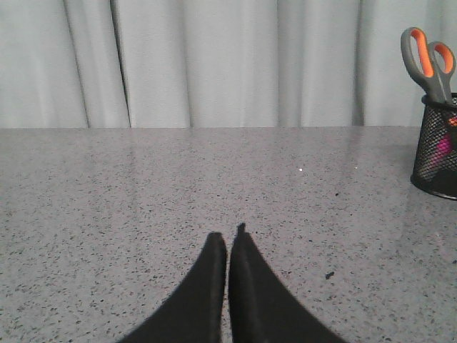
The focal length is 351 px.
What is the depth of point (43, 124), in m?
0.612
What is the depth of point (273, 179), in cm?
41.1
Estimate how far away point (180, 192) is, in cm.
37.9
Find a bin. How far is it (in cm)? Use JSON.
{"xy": [437, 146], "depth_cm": 36.3}
